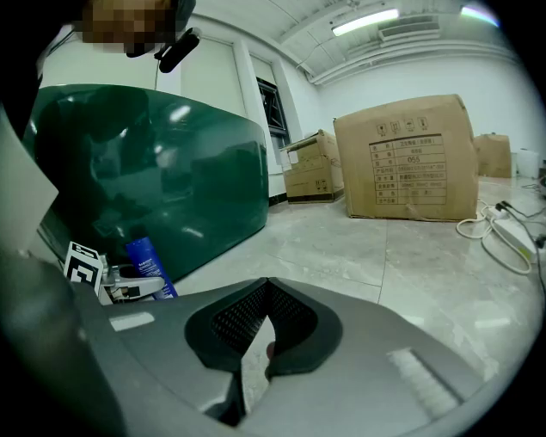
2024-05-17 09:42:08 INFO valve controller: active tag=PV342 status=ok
Q: please estimate depth for the point at (153, 171)
A rough figure will do.
A: 9 in
Q: Let me know the depth of point (340, 246). A rough figure will do.
A: 14 in
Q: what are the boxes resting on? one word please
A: floor
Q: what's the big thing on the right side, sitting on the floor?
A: it's a brown cardboard box with printing on it.
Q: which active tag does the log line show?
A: the active tag in the log is PV342.
Q: Work out how far point (189, 232) is from the camera's viewpoint. A rough figure will do.
A: 13 in
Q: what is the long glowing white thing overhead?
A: a ceiling light
Q: How far is the point at (153, 171) located from point (243, 230)? A rough figure will do.
A: 15 in
